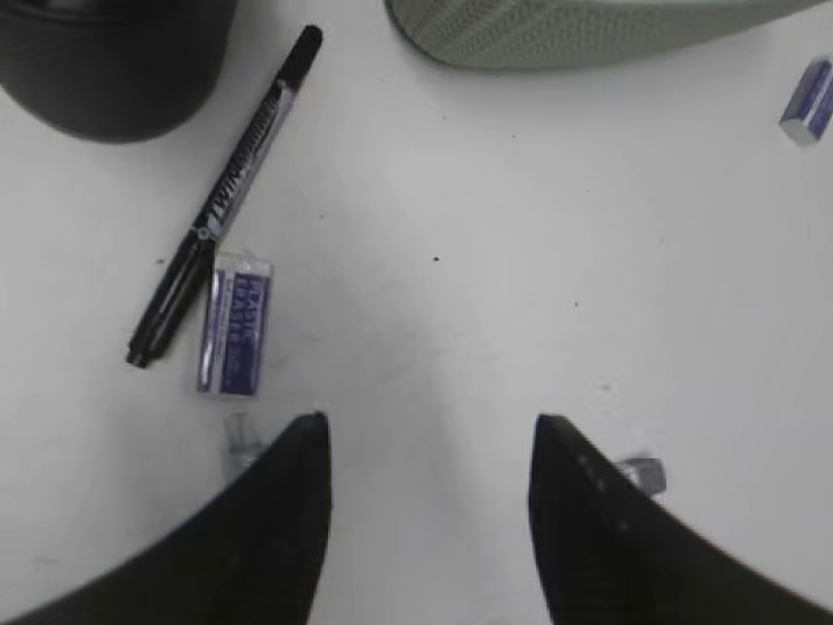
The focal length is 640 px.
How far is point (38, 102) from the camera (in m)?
0.19
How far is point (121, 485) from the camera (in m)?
0.22
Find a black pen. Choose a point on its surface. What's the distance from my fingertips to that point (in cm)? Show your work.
Where the fingertips would meet: pixel (431, 476), depth ≈ 12.0 cm
Black pen: pixel (189, 270), depth ≈ 22.3 cm
Forward = object depth - fingertip depth = 22.3 - 12.0 = 10.3 cm
Right of the fingertips ≈ -8.2 cm
Down from the fingertips ≈ -4.1 cm
Total distance = √(forward² + right² + down²) = √(10.3² + (-8.2)² + (-4.1)²) = 13.8 cm
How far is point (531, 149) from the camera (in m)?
0.28
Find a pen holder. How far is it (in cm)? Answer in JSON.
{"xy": [111, 70], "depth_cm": 16.3}
